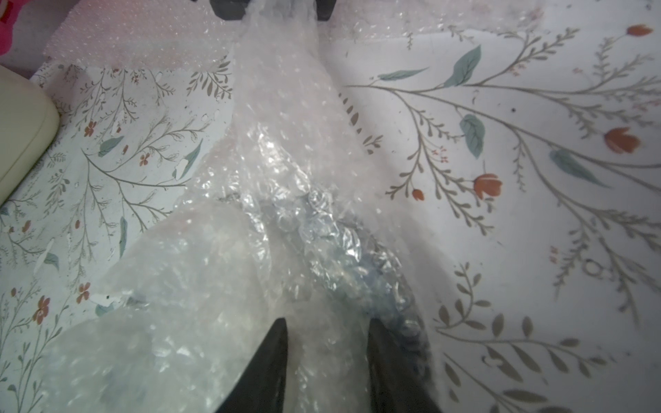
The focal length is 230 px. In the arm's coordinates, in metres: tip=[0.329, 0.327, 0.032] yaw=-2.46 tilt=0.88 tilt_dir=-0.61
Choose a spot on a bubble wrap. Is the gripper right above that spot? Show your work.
Bubble wrap: pixel (118, 33)
Where the gripper would land: (341, 329)
Error right in the image: about -0.258 m
Error up in the image: about 0.279 m
Image right, in the arm's axes = (cos(yaw), sin(yaw)) = (cos(-2.46), sin(-2.46)) = (-0.777, -0.630)
Image up, in the arm's axes = (-sin(yaw), cos(yaw)) = (0.630, -0.777)
Move = error right * image right + error up * image up = -0.258 * (-0.777, -0.630) + 0.279 * (0.630, -0.777) = (0.376, -0.054) m
New position = tip + move = (0.329, 0.327) + (0.376, -0.054) = (0.705, 0.273) m
Length of the move = sqrt(0.376^2 + (-0.054)^2) = 0.380 m
Lined up (within 0.02 m)? 0.380 >= 0.02, so no
